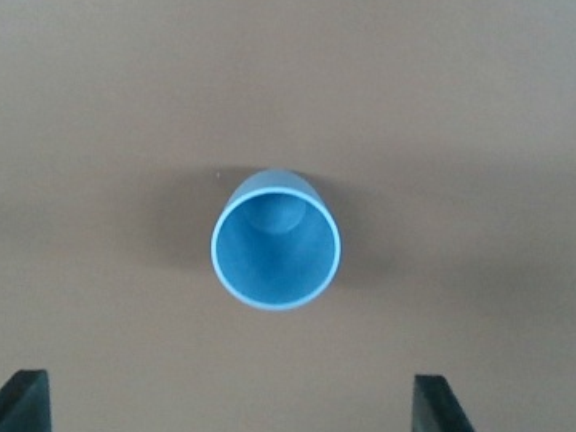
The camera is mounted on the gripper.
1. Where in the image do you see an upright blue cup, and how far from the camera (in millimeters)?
[277, 240], 477 mm
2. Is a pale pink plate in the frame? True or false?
false
